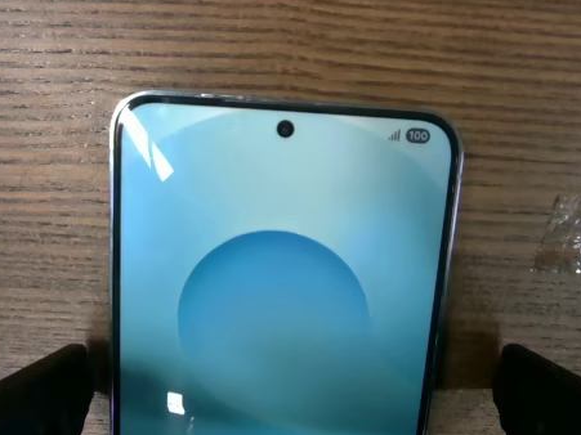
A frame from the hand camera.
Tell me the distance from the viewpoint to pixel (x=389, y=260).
8.9 cm.
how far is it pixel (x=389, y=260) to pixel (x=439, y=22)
5.1 cm.
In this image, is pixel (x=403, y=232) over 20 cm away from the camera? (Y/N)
N.
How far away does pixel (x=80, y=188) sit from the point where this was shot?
9.4 cm.
